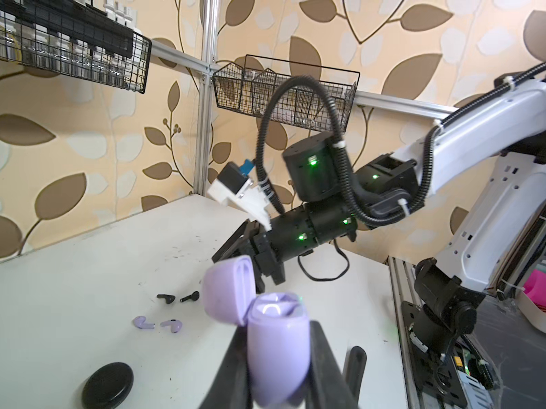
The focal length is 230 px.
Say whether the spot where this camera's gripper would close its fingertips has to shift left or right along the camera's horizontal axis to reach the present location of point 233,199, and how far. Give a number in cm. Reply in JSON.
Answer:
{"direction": "left", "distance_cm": 4.9}

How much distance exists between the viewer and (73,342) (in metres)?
0.323

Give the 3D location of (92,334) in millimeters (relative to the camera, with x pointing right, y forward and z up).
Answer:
(-260, 338, -175)

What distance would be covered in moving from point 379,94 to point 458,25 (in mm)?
211

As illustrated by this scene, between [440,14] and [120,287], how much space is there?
2.913 feet

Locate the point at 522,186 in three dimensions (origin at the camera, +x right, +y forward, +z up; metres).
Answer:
(0.336, 0.296, 0.022)

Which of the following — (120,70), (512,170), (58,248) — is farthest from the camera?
(58,248)

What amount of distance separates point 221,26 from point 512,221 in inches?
34.28

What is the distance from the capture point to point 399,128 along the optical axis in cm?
62.2

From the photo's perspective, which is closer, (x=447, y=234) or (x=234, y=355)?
(x=234, y=355)

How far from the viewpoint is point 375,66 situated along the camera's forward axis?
608mm

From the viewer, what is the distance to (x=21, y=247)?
0.470 metres

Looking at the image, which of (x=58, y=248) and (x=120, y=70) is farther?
(x=58, y=248)

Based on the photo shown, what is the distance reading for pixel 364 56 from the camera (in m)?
0.611

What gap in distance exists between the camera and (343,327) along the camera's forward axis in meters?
0.428

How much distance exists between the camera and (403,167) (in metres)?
0.268

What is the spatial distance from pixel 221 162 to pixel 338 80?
18.89 inches

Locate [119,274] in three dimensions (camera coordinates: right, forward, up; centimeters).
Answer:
(-29.5, 44.9, -12.7)

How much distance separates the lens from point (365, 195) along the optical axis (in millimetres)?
264

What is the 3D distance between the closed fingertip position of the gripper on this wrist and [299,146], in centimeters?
21.7

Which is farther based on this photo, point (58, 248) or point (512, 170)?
point (58, 248)

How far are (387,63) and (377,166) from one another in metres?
0.455

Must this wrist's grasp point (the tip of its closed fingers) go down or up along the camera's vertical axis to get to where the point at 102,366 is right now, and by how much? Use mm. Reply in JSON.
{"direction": "down", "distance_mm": 146}

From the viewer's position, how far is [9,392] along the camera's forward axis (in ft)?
0.870

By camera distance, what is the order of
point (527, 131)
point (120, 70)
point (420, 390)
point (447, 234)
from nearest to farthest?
point (527, 131), point (420, 390), point (120, 70), point (447, 234)

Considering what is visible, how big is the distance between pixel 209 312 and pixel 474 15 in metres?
0.786

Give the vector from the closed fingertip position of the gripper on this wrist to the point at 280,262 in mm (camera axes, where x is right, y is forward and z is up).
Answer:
(8, 193, -18)
